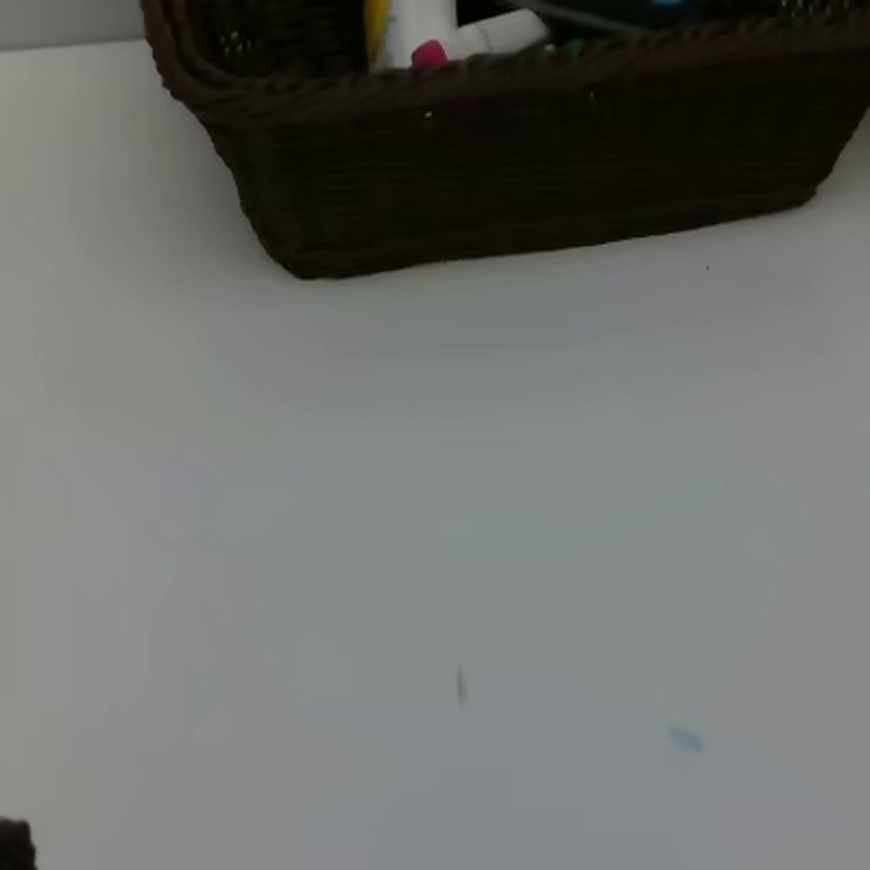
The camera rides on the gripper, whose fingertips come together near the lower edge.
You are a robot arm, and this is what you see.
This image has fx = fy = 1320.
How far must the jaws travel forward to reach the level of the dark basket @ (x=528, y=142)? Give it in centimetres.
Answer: 41.2cm
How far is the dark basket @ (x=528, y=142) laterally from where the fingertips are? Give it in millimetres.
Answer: right: 28mm
